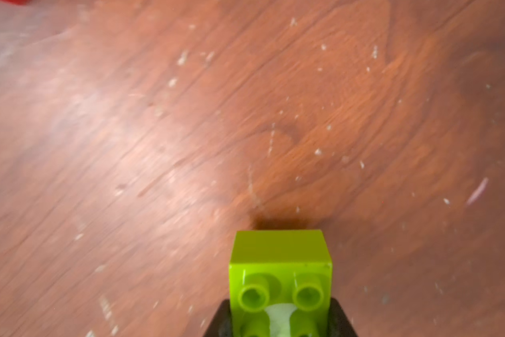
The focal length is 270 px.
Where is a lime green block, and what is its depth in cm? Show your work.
Location: (279, 261)
Opposite edges: (232, 318), (327, 318)
Size in the image = 327 − 232 = 95 px
Physical size ≈ 3.0 cm
Distance = focal length × physical size / size in the image = 270 × 3.0 / 95 = 8.5 cm
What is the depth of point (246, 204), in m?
0.10
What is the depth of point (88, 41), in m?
0.09
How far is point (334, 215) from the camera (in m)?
0.11
